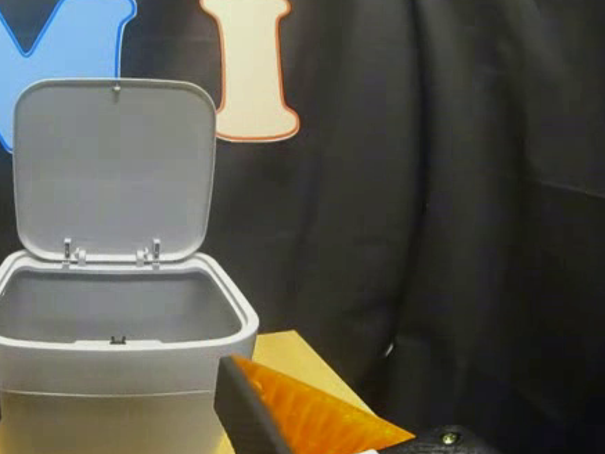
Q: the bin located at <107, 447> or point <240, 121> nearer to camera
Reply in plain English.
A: That would be the bin located at <107, 447>.
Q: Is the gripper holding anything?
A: No, the gripper doesn't appear to be holding anything.
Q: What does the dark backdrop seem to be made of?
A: It seems to be made of black fabric.
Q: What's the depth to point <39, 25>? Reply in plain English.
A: Estimated at 48.7 cm.
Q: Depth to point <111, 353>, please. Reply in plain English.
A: 23.0 cm, roughly.
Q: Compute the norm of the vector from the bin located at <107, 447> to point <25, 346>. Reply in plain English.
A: Roughly 11.4 cm.
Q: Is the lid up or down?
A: The lid is up, so the container is open.
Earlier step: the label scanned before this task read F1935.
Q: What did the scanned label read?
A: The scanned label read F1935.
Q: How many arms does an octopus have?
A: An octopus has eight arms.
